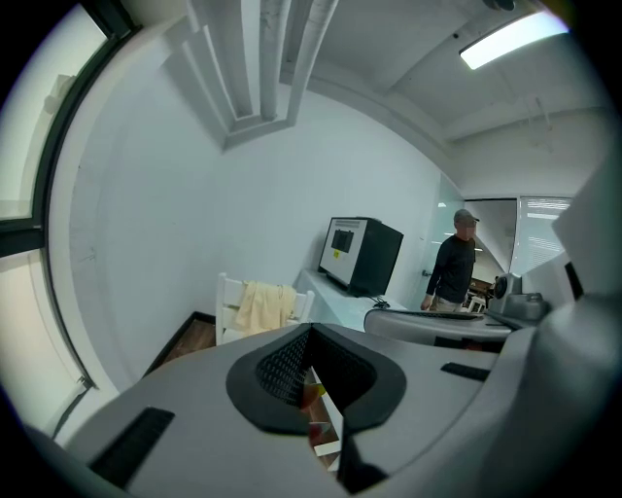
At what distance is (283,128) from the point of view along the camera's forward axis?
42.44 inches

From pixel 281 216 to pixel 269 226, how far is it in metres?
0.126

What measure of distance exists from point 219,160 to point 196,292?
1.159 metres

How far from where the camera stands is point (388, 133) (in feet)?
4.290

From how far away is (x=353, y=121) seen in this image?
120.1cm

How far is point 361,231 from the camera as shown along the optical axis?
823 mm

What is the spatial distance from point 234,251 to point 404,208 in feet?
5.847

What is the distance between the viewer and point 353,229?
2.926ft

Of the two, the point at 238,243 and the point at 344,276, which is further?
the point at 238,243

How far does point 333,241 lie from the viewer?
1056 millimetres

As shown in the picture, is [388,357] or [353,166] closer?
[388,357]

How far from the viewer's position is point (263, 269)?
48.01 inches

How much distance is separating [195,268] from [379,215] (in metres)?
1.792

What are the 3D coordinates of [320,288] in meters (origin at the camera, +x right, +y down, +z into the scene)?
(0.058, 0.238, 0.890)

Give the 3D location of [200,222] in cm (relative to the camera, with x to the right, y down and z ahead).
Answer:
(-88.2, -22.4, 100.4)

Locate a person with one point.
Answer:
[456,267]

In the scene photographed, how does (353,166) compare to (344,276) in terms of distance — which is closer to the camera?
(344,276)

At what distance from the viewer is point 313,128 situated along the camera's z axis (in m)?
1.133
